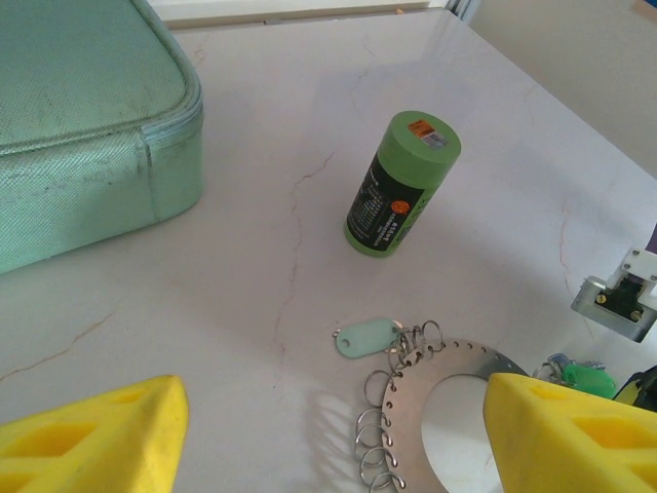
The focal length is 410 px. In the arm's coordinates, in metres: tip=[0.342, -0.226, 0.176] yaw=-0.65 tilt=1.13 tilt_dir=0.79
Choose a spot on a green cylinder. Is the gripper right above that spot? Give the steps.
Green cylinder: pixel (416, 154)
Where the gripper would land: (255, 487)
Error right in the picture ~ 0.067 m
Error up in the picture ~ 0.165 m
Picture right, in the arm's axes = (cos(yaw), sin(yaw)) = (cos(-0.65), sin(-0.65)) = (0.796, -0.605)
Picture up, in the arm's axes = (-sin(yaw), cos(yaw)) = (0.605, 0.796)
Move = error right * picture right + error up * picture up = 0.067 * (0.796, -0.605) + 0.165 * (0.605, 0.796) = (0.153, 0.091) m
Goal = tip + move = (0.342, -0.226) + (0.153, 0.091) = (0.495, -0.135) m
Length of the move = sqrt(0.153**2 + 0.091**2) = 0.178 m
Lined up (within 0.02 m)? 0.178 >= 0.02, so no
